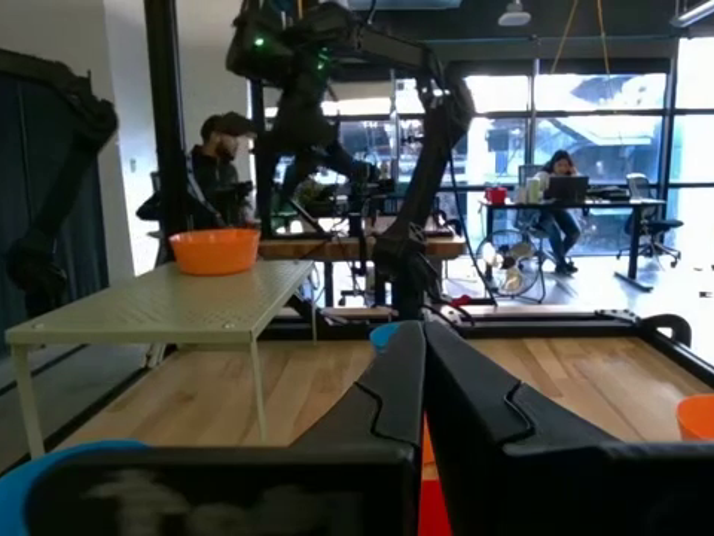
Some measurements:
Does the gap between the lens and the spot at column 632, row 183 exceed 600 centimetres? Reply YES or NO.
NO

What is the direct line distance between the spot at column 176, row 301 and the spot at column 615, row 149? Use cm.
About 459 centimetres, straight-line.

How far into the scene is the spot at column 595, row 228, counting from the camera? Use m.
Depth: 4.24 metres.

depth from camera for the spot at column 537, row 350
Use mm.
I'd estimate 706 millimetres.

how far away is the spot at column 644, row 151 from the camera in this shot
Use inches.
That's 164 inches.

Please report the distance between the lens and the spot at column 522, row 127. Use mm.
Looks like 4261 millimetres.

